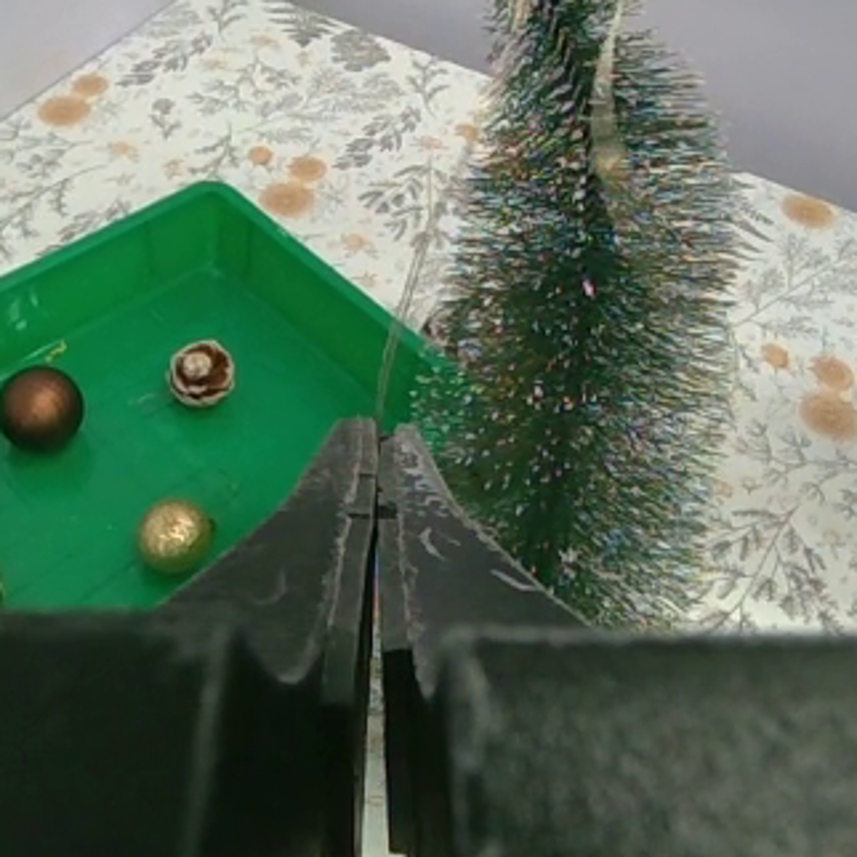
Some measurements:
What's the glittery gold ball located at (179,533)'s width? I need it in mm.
37 millimeters
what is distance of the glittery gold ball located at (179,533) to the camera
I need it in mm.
523 millimeters
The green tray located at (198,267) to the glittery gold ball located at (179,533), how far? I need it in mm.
228 millimeters
